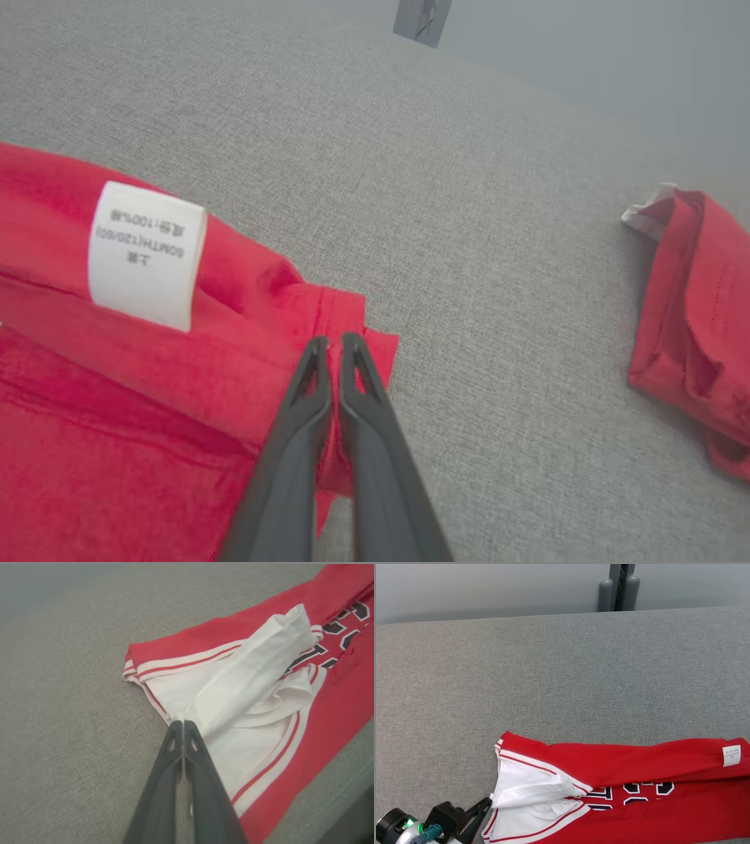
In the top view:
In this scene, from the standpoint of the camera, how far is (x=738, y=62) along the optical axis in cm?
50.7

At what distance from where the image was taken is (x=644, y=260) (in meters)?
0.231

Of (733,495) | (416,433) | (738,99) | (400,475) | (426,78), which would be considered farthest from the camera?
(738,99)

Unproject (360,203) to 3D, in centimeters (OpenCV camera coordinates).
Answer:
(-0.7, -3.8, 19.6)

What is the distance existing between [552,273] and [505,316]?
0.137 ft

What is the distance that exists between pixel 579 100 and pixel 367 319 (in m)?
0.590

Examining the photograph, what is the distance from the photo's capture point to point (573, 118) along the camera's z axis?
32.1 cm

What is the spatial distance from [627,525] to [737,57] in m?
0.604

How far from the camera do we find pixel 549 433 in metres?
0.159

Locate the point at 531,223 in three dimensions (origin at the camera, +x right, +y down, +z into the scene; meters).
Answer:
(0.083, -0.031, 0.222)

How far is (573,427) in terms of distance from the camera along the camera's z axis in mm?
163

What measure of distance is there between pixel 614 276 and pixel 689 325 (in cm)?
4.9

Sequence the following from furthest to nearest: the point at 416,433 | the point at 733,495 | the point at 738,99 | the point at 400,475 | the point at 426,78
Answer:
the point at 738,99 → the point at 426,78 → the point at 733,495 → the point at 416,433 → the point at 400,475

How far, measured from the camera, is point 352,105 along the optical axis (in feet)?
0.807

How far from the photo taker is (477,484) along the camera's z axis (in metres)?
0.141

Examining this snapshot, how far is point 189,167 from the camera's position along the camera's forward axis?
0.182m

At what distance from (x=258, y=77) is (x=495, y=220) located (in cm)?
16.7

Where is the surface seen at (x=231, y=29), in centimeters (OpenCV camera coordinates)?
(-10.1, -17.7, 27.2)

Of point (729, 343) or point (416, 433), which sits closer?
point (416, 433)

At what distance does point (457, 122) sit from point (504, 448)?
0.203m

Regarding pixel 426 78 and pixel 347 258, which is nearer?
pixel 347 258

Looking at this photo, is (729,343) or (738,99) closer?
(729,343)

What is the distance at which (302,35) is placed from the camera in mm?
291
